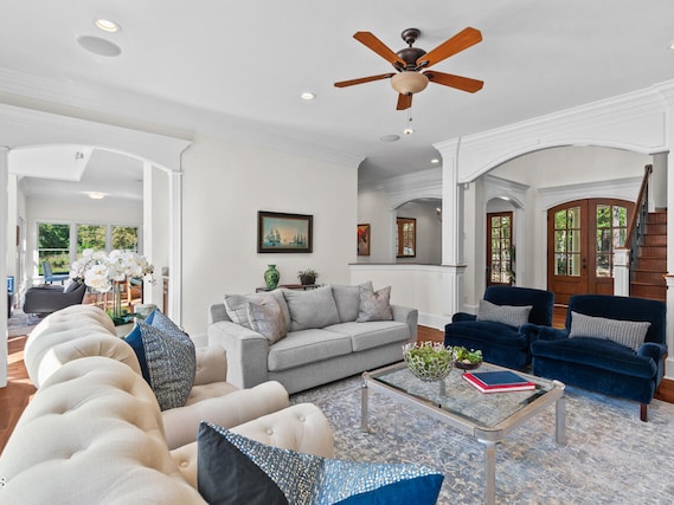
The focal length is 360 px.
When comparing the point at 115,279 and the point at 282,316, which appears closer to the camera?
the point at 115,279

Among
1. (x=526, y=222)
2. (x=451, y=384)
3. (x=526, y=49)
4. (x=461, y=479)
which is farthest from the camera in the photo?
(x=526, y=222)

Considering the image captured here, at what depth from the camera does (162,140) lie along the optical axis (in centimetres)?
412

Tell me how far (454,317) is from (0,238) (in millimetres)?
4475

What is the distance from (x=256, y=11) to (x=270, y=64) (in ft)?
2.23

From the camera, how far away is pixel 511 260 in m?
7.70

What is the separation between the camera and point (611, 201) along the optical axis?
6.83 metres

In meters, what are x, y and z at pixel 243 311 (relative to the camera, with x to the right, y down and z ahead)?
(-0.81, 0.52, 3.20)

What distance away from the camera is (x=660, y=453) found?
2.20 m

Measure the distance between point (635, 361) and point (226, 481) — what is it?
3.00 metres

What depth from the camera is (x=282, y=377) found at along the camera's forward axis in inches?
117

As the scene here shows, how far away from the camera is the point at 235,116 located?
14.0 feet

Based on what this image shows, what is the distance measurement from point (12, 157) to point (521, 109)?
732cm

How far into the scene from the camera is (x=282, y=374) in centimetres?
299

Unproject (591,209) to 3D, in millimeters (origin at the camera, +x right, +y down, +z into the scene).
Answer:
(5007, -837, 7041)

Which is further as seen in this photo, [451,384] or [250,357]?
[250,357]

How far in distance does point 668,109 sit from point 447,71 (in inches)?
86.8

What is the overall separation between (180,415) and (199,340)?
302cm

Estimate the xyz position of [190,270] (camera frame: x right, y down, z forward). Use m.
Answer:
(-1.74, 0.21, 4.37)

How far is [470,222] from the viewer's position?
6.08 m

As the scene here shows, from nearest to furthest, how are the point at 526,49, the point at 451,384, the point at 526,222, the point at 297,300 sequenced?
the point at 451,384 < the point at 526,49 < the point at 297,300 < the point at 526,222

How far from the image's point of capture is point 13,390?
3.24m

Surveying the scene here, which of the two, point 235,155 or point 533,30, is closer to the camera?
point 533,30
